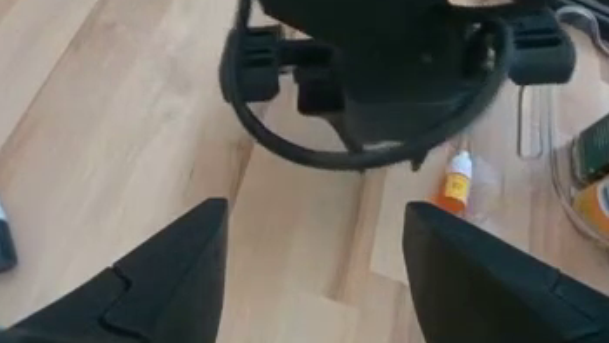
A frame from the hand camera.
How far off is the spot at pixel (583, 72) from the spot at pixel (167, 136) in cm?
Answer: 38.0
Which is closer to the camera if you compare the spot at pixel (167, 136) and the spot at pixel (561, 234)?
Answer: spot at pixel (167, 136)
Depth of the spot at pixel (583, 72) from the viewer in cm?
Answer: 51.5
How much deeper does the spot at pixel (9, 18) sit in the image than the spot at pixel (268, 75) in cm?
Answer: 6.4
